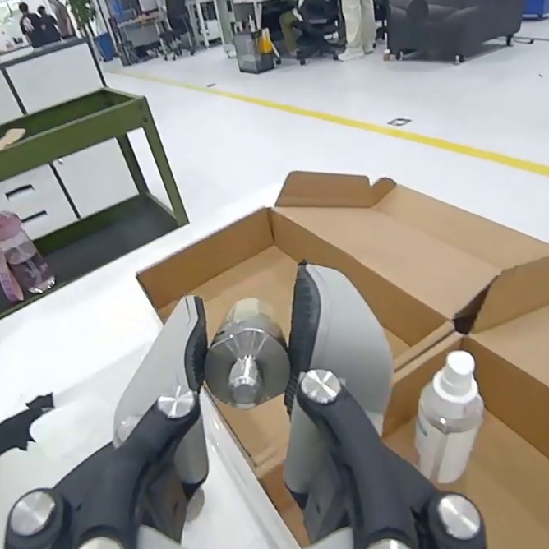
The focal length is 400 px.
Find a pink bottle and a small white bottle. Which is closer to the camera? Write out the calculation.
Pink bottle: at (33, 274), depth ~ 102.7 cm
Small white bottle: at (449, 403), depth ~ 24.2 cm
Comparison: 24.2 < 102.7
Closer: small white bottle
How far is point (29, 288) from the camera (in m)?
1.04
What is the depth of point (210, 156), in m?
2.71
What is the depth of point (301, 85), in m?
3.75
